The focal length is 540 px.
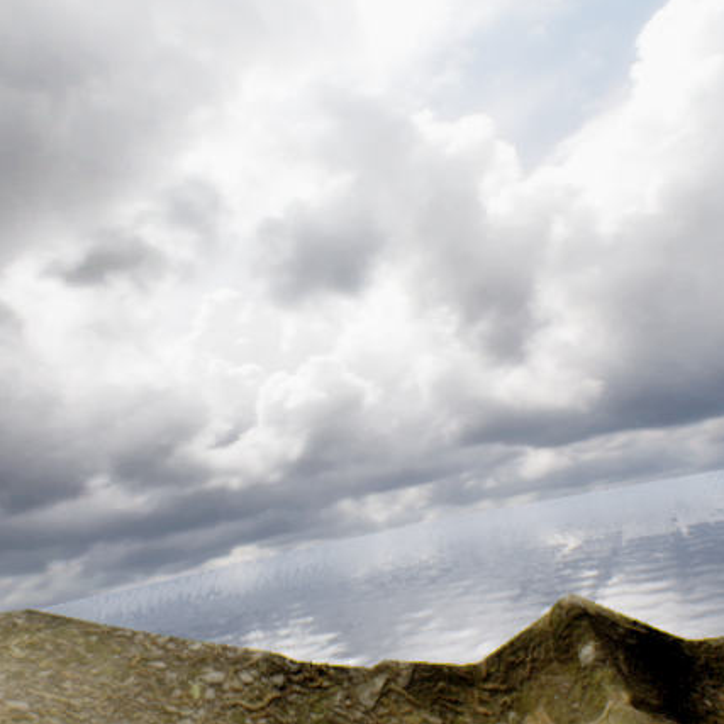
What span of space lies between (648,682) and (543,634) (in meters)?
4.73

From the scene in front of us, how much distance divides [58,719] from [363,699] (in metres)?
14.2

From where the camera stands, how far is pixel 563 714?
25307mm

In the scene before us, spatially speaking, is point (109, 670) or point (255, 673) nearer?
point (109, 670)

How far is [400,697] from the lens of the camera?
27.7 m

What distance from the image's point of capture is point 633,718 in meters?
22.9

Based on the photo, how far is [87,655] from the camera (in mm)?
27126

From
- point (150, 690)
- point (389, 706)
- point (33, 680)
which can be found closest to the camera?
point (33, 680)

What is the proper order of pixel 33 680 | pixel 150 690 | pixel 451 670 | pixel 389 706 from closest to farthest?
pixel 33 680, pixel 150 690, pixel 389 706, pixel 451 670

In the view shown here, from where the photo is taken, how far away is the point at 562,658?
90.8 feet

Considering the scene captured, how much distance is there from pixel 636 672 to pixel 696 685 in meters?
2.51

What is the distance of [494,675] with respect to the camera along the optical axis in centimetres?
2876

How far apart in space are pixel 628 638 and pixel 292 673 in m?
16.6

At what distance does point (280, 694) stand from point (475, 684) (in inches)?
381

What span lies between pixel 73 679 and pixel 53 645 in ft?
14.7

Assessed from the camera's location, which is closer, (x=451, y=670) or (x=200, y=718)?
(x=200, y=718)

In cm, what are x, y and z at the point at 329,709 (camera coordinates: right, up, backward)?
(-191, -1672, -2694)

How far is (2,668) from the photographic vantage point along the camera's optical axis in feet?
76.1

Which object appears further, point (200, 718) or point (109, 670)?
point (109, 670)

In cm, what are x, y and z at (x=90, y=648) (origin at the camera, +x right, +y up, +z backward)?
(-1464, -1526, -2789)

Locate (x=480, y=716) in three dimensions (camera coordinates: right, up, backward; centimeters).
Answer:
(507, -1637, -2684)

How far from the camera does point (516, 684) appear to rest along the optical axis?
90.9 ft

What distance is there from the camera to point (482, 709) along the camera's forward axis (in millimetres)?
27182
